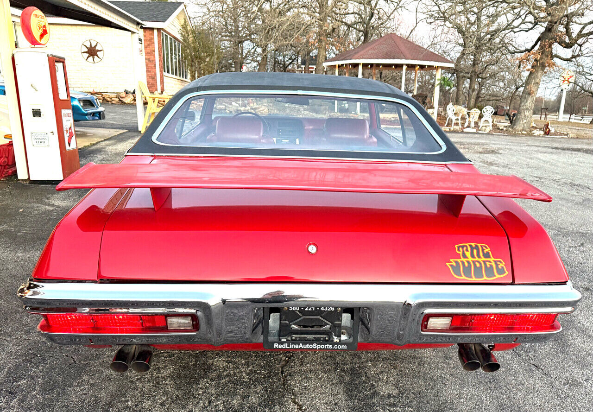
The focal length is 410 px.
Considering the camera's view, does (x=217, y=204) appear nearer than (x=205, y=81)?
Yes

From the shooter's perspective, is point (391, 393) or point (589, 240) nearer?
point (391, 393)

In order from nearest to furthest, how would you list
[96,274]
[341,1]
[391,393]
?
1. [96,274]
2. [391,393]
3. [341,1]

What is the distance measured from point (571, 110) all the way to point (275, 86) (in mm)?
45026

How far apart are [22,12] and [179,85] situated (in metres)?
20.7

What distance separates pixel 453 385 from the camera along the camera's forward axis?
2184 millimetres

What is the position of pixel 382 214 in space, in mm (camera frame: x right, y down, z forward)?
(356, 35, 1715)

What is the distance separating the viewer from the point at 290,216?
5.43ft

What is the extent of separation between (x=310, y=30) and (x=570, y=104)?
36179 mm

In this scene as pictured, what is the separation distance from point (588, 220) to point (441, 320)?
15.4 ft

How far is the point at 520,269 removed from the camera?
160 centimetres

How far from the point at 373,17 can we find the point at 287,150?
2530 cm

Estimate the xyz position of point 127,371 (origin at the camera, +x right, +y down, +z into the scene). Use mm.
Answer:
(-909, 890, 2223)

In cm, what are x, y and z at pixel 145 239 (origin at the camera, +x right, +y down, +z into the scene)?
(-57, 12, 155)

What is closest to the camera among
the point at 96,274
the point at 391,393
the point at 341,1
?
the point at 96,274

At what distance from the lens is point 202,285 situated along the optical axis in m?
1.53

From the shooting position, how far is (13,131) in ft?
19.3

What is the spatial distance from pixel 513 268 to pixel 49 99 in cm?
631

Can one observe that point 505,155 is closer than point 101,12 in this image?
No

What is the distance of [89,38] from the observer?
20406mm

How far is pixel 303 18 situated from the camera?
57.1 feet

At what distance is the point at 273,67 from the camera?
33.6 meters

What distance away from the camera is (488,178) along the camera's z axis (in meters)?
1.66
